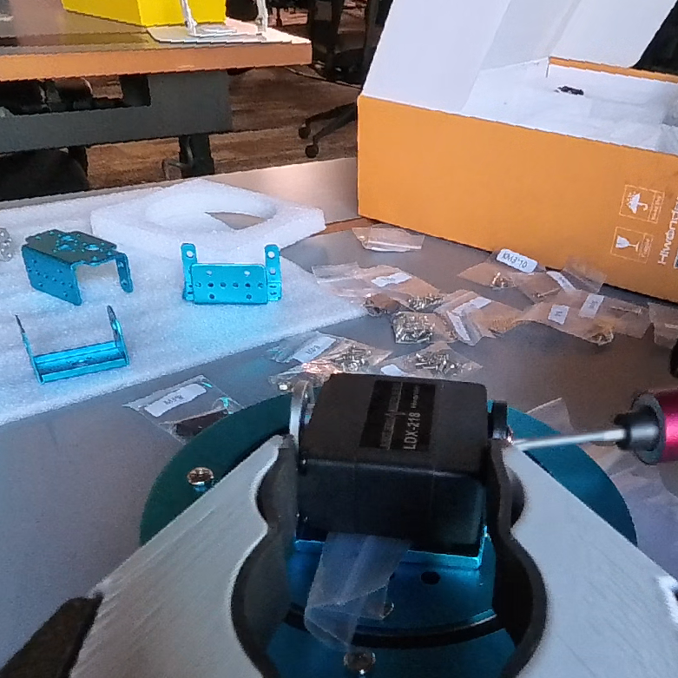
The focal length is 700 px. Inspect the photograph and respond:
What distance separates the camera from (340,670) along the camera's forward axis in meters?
0.12

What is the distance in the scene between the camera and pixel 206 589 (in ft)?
0.29

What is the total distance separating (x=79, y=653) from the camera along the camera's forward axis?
7.9cm

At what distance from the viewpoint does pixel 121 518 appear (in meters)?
0.28

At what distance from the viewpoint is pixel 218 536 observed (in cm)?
10.0

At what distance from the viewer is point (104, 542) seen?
263mm

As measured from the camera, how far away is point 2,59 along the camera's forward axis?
1.13 metres

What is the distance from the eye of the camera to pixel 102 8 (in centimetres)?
152.5
